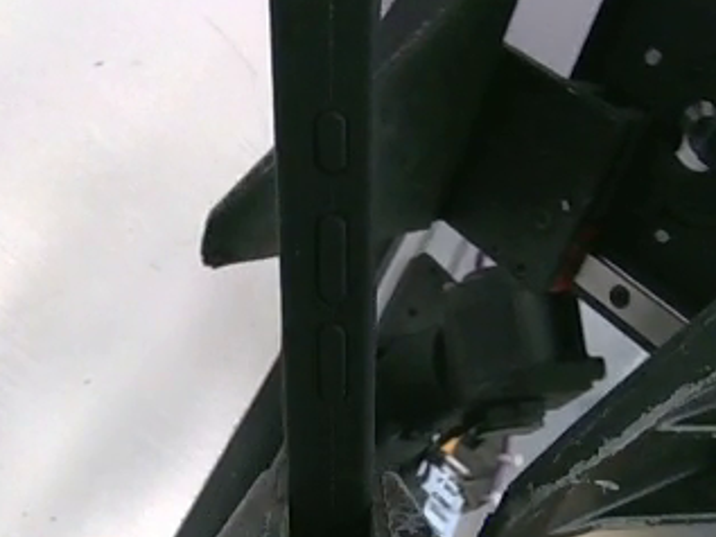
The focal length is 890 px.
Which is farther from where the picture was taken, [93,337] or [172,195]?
[172,195]

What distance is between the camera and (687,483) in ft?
0.585

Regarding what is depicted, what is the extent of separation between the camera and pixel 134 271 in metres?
0.485

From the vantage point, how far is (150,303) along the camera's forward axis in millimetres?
484

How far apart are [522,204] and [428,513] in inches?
14.39

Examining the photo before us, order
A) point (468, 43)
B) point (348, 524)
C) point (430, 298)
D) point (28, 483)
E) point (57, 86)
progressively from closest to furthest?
point (348, 524)
point (468, 43)
point (28, 483)
point (57, 86)
point (430, 298)

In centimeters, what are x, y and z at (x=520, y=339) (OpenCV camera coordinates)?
(8.4, 3.7, 46.1)

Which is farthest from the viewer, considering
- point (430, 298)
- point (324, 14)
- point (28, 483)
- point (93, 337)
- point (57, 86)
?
point (430, 298)

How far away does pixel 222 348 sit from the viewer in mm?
504

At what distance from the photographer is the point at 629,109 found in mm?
220

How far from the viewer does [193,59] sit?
1.830 ft

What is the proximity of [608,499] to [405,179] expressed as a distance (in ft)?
0.332

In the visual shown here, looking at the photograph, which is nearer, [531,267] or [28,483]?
[531,267]

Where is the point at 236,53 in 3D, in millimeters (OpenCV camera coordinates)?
(-77, -134, 581)

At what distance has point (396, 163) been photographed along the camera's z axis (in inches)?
8.85

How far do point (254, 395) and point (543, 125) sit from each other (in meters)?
0.318

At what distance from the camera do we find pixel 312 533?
0.384ft

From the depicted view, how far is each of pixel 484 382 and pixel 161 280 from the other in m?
0.185

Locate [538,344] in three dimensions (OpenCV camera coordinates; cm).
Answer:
(9.3, 4.0, 45.8)

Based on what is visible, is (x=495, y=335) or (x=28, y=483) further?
(x=495, y=335)

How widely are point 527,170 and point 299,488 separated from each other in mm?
139

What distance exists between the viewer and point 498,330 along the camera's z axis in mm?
467

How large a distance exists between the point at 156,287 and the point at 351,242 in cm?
40.1
